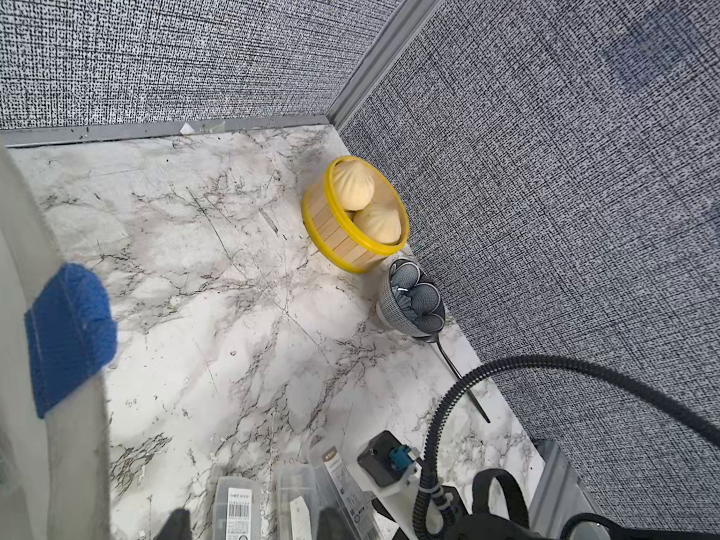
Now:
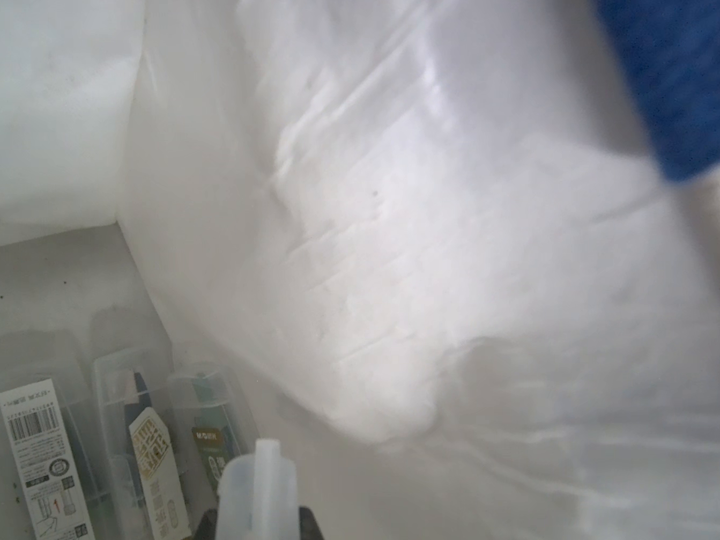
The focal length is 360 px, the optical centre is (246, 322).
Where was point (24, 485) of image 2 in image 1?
out of view
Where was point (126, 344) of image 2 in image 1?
out of view
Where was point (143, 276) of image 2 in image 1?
out of view
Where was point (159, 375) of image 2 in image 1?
out of view
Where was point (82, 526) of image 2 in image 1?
out of view
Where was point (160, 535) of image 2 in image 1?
out of view
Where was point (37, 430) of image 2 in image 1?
out of view
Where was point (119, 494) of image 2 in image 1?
out of view
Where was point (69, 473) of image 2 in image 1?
out of view
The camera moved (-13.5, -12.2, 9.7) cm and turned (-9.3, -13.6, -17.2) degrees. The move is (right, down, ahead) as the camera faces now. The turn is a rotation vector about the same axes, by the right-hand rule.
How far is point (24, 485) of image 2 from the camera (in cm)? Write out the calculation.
Match in image 1: out of view, so can't triangulate
Depth by eye ≈ 16.8 cm
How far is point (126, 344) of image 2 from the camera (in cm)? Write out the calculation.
Match in image 1: out of view, so can't triangulate
Depth by eye ≈ 19.5 cm
